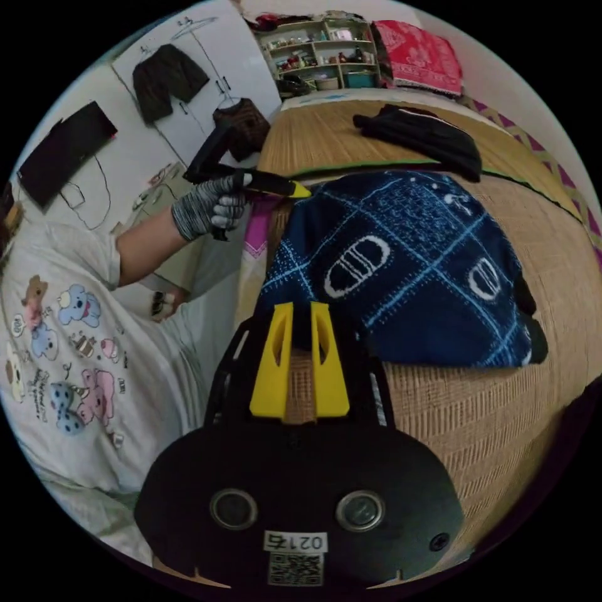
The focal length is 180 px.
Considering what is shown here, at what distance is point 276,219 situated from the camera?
0.920 feet

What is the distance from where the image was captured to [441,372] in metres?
0.142

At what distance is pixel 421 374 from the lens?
149 mm

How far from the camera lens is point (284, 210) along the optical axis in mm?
283

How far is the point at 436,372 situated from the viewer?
0.474 ft

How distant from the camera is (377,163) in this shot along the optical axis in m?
0.273
